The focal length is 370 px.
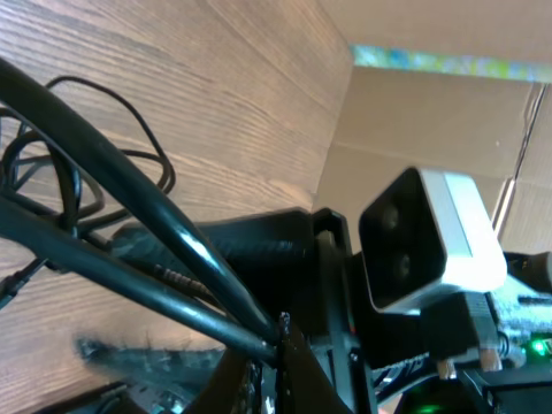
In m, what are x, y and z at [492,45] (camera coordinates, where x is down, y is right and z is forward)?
(-0.322, 0.432, 0.741)

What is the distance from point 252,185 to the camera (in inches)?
29.34

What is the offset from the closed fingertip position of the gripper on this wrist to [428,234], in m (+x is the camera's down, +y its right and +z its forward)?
(-0.025, 0.049, 0.023)

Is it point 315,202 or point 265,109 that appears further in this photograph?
point 315,202

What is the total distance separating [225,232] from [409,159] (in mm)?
846

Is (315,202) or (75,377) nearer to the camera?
(75,377)

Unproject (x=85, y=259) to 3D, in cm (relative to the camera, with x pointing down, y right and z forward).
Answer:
(0.9, -3.3, 6.4)

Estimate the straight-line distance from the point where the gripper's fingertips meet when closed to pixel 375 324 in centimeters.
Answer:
7.4

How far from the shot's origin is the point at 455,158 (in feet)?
2.812

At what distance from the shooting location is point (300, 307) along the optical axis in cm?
15.4

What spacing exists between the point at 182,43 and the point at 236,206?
312 mm

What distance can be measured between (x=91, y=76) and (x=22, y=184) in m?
0.139

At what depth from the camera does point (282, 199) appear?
864mm

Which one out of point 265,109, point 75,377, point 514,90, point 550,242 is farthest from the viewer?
point 514,90

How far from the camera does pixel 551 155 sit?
30.27 inches

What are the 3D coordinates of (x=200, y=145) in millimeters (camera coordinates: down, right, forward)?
(-97, -119, 590)

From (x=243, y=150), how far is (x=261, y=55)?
0.168m

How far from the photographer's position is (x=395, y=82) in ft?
3.090

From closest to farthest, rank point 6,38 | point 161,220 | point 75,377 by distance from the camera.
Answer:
point 161,220, point 6,38, point 75,377

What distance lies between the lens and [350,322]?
0.505ft

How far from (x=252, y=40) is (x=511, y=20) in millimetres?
446

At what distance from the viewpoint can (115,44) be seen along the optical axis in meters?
0.425

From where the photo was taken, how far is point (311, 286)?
15.4 centimetres

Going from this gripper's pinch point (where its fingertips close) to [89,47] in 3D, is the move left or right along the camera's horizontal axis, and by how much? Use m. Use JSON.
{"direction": "left", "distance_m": 0.202}

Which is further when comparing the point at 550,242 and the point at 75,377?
the point at 550,242

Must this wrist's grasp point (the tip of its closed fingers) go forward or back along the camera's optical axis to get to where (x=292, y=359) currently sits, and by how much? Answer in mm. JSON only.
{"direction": "back", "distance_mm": 24}

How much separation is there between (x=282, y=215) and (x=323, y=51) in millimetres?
768
